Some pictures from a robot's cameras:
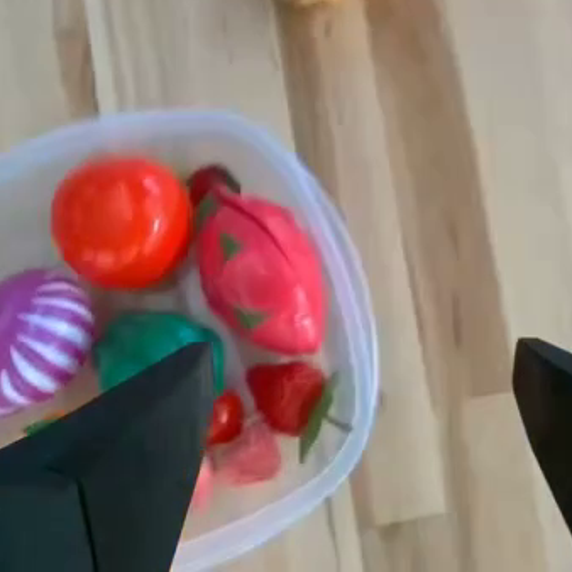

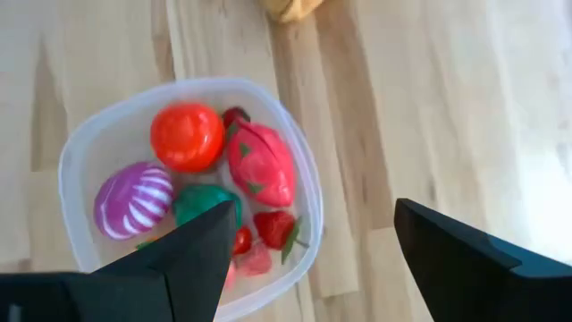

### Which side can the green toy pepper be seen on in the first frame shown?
left

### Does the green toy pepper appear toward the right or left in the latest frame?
left

